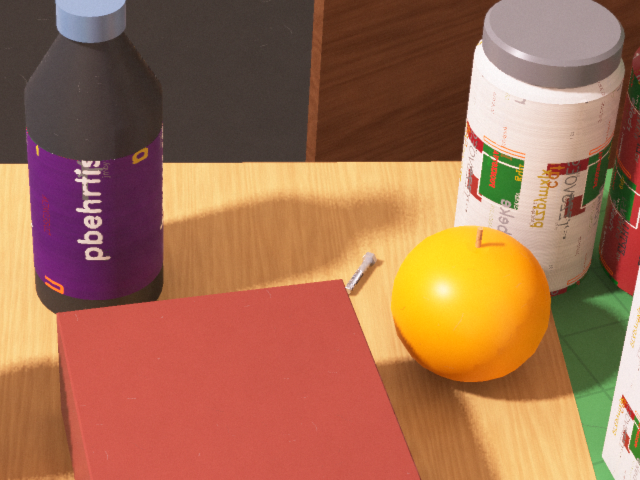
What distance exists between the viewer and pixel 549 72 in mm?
825

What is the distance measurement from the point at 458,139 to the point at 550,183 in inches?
37.89

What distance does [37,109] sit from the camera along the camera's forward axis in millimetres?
819

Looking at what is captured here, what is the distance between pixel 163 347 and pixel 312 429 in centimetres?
7.8

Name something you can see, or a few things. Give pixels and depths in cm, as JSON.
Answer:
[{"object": "bottle", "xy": [95, 164], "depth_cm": 82.3}]

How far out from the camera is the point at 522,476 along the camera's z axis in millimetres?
816

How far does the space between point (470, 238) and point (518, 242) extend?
2.4cm

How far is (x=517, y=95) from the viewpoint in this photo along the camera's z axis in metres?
0.835

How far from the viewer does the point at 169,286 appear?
0.905 meters

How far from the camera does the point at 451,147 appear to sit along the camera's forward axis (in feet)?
5.966

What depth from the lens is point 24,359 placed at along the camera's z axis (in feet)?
2.819

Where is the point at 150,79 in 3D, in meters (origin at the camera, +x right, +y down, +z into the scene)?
(-0.075, -0.071, 0.830)

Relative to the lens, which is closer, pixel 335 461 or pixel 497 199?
pixel 335 461

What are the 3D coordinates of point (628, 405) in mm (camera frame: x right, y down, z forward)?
(130, 70, 791)

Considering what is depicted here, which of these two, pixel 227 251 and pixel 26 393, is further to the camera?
pixel 227 251

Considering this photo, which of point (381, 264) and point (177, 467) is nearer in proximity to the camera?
point (177, 467)

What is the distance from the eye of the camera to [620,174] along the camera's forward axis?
88.7 cm

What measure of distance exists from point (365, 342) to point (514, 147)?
0.125 metres
